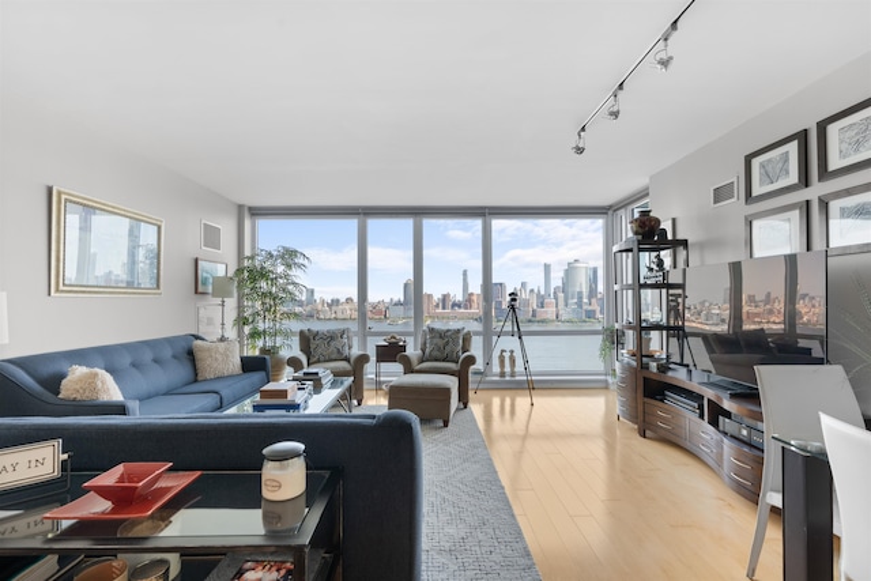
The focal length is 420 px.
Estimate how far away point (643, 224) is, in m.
4.008
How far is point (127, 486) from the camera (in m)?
1.118
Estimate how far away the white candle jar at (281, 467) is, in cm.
110.7
